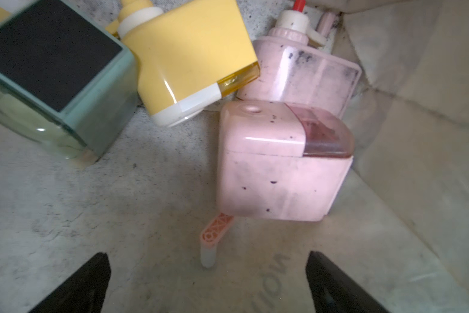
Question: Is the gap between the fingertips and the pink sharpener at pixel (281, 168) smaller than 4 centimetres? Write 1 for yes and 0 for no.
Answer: 0

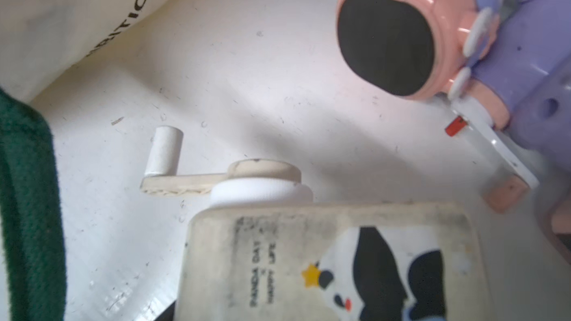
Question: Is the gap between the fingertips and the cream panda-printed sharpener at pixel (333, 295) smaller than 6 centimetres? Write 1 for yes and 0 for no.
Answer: 1

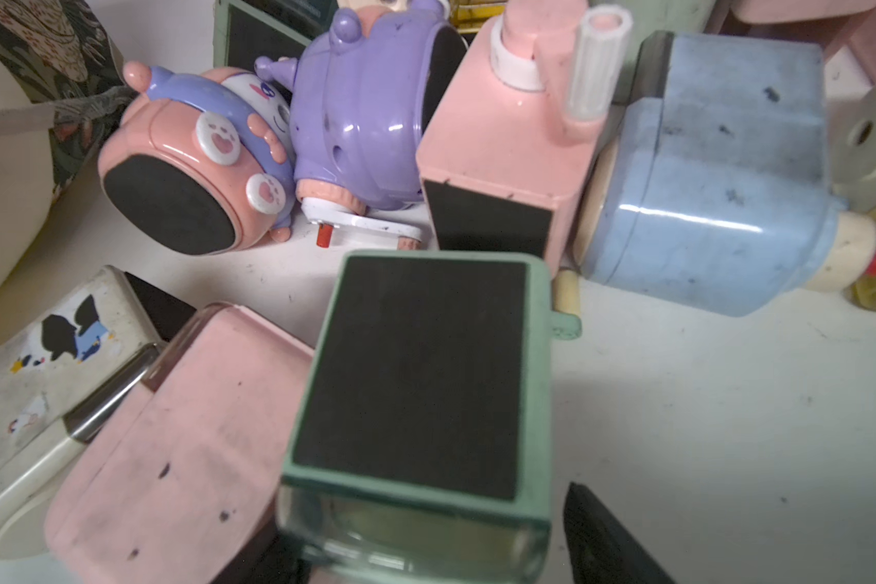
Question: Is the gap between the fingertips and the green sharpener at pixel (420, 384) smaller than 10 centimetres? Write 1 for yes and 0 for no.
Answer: 1

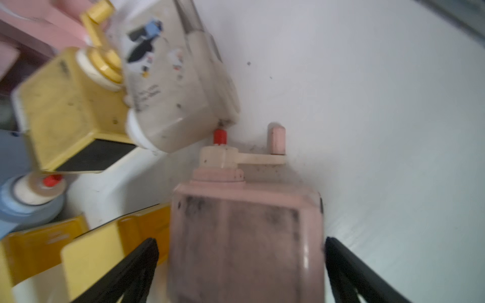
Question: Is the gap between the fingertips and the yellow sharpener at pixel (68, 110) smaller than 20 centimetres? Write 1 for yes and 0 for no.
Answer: 1

